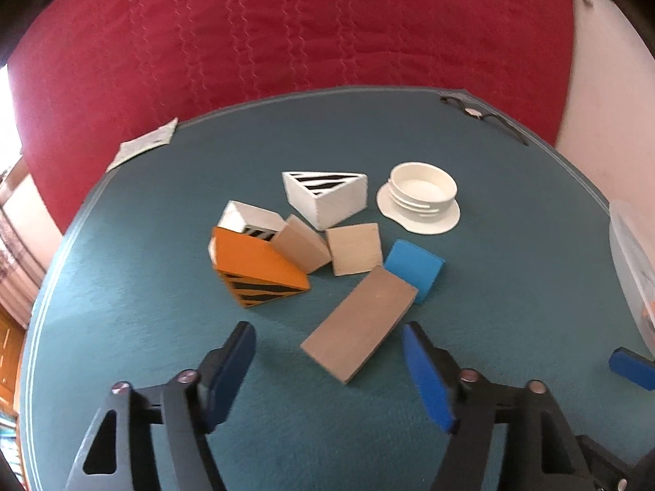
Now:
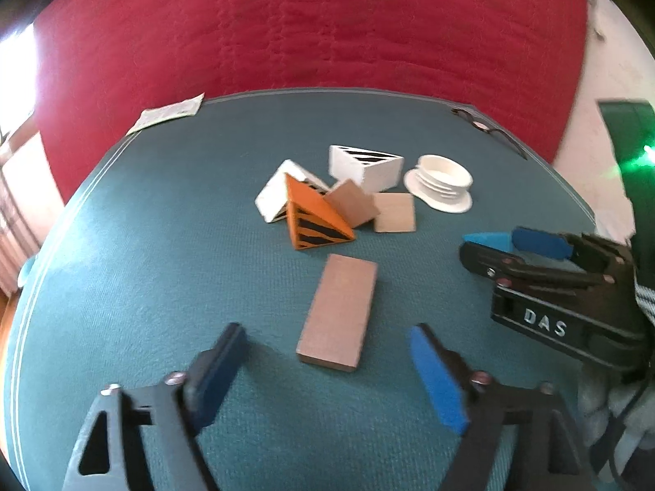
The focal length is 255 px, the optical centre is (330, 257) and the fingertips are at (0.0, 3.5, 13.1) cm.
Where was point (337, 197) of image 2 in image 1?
[283, 242]
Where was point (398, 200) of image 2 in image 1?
[360, 234]
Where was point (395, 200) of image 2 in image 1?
[356, 235]
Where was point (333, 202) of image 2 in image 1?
[280, 248]
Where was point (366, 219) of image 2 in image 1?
[321, 263]
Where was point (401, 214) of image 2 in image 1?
[364, 250]
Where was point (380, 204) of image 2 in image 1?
[337, 242]
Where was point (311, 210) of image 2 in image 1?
[243, 272]
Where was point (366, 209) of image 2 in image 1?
[320, 251]
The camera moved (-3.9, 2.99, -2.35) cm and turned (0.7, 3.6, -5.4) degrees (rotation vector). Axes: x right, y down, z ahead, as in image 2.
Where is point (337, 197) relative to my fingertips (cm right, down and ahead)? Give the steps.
In image 1: (283, 242)
Lens distortion: small
Without the rotation = (283, 242) rotated by (-0.7, -3.6, 5.4) degrees = (268, 240)
Shift in x = 268 - 337 = -69 px
Pixels from centre = 268 - 330 = -62 px
Depth = (focal length · move right - pixels from centre · move ahead) / shift = (255 · (-3.9) - (-62) · (-2.35)) / (-69) = (-994.5 - 145.7) / (-69) = -1140.2 / (-69) = 16.5 cm
Right of the camera = (x - centre x) · depth / focal length = (337 - 330) · 16.5 / 255 = 0.5 cm
Down from the camera = (y - centre y) · depth / focal length = (197 - 257) · 16.5 / 255 = -3.9 cm
From the fingertips = (right, down, depth) - fingertips = (0.5, -3.9, 16.5) - (0.0, 3.5, 13.1) = (0.5, -7.4, 3.4) cm
Would closing now pinch that exact spot? no
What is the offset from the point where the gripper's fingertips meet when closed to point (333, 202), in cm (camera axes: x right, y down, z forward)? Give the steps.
In image 1: (280, 248)
Lens distortion: small
Without the rotation = (280, 248) rotated by (-0.7, -3.6, 5.4) degrees = (264, 246)
Shift in x = 264 - 333 = -69 px
Pixels from centre = 264 - 330 = -66 px
Depth = (focal length · move right - pixels from centre · move ahead) / shift = (255 · (-3.9) - (-66) · (-2.35)) / (-69) = (-994.5 - 155.1) / (-69) = -1149.6 / (-69) = 16.7 cm
Right of the camera = (x - centre x) · depth / focal length = (333 - 330) · 16.7 / 255 = 0.2 cm
Down from the camera = (y - centre y) · depth / focal length = (202 - 257) · 16.7 / 255 = -3.6 cm
From the fingertips = (right, down, depth) - fingertips = (0.2, -3.6, 16.7) - (0.0, 3.5, 13.1) = (0.2, -7.1, 3.6) cm
Would closing now pinch that exact spot? no
